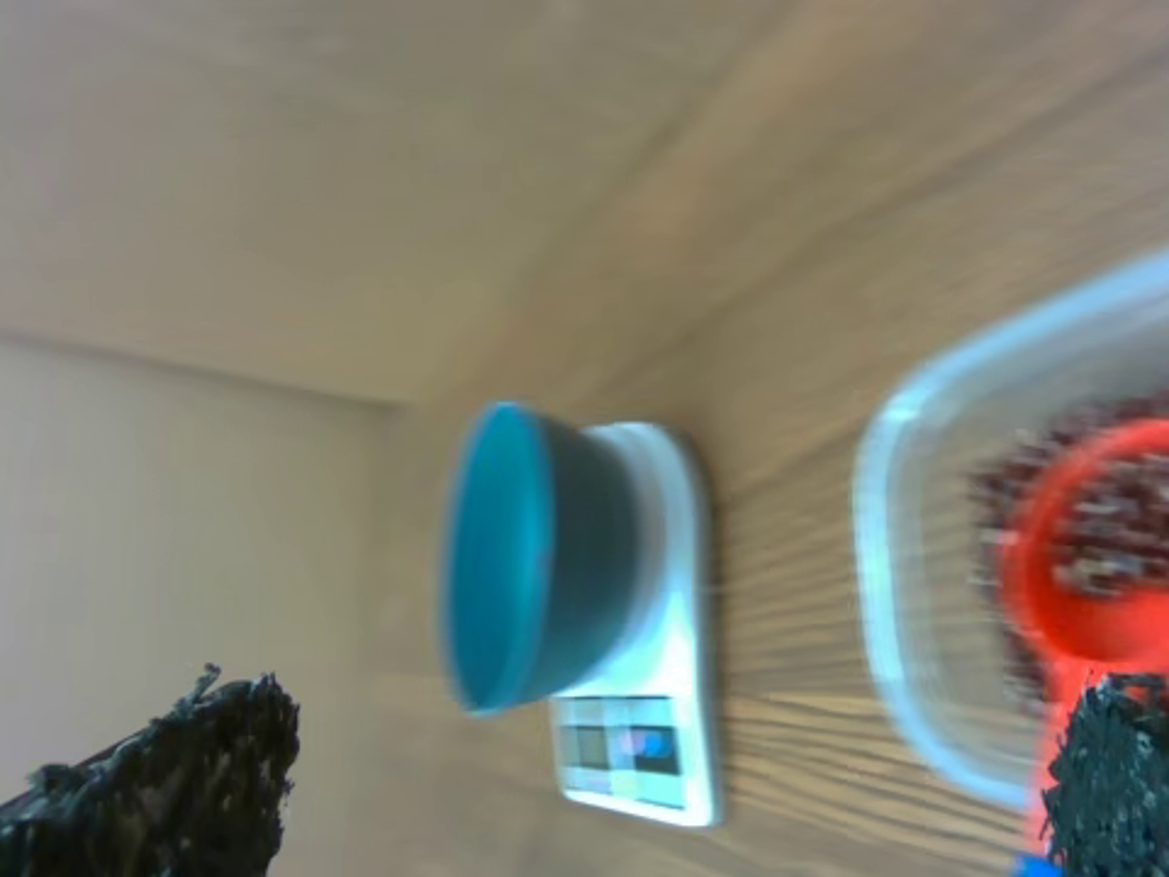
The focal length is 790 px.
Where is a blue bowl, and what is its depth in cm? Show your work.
Pixel: (549, 486)
Edge pixels: (540, 417), (540, 697)
Size in the image = 697 - 417 = 280 px
Real size ≈ 13.9 cm
Distance from the camera = focal length · real size / size in the image = 790 · 13.9 / 280 = 39.2 cm
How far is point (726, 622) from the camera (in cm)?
40.9
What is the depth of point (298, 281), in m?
0.785
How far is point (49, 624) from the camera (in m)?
0.915
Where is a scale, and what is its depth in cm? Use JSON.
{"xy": [634, 741], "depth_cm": 43.2}
